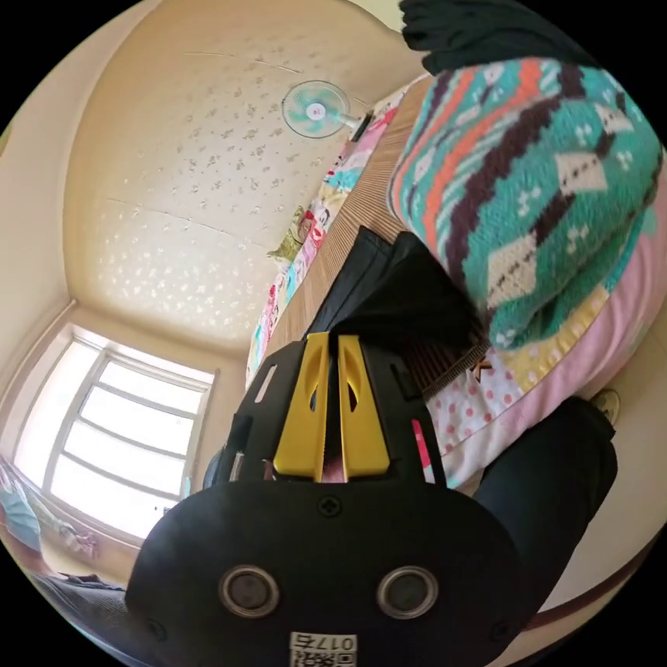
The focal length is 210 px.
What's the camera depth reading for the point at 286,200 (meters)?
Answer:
1.3
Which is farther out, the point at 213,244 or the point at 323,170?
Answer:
point at 213,244
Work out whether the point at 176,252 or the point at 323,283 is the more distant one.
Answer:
point at 176,252
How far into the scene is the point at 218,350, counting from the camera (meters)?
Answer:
2.1
